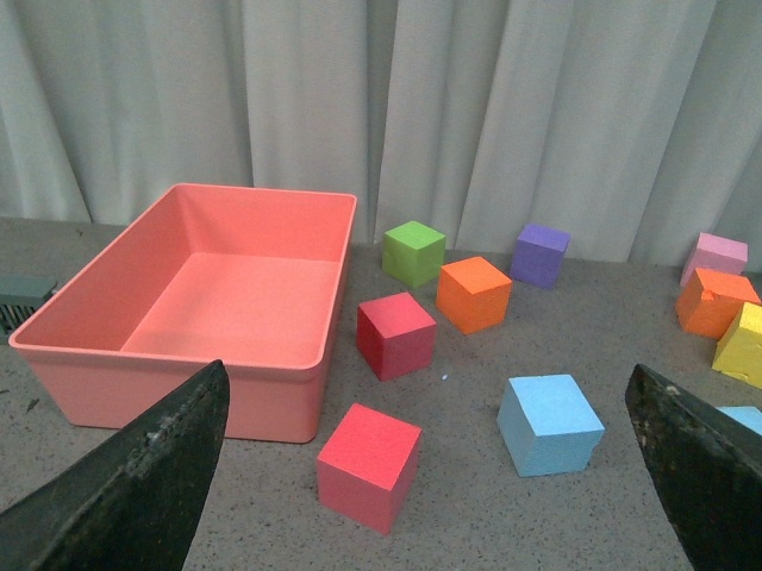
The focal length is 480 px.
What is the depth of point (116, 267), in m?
0.495
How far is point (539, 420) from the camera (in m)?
0.383
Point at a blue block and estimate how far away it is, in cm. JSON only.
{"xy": [551, 428], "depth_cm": 37.8}
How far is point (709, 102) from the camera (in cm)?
61.9
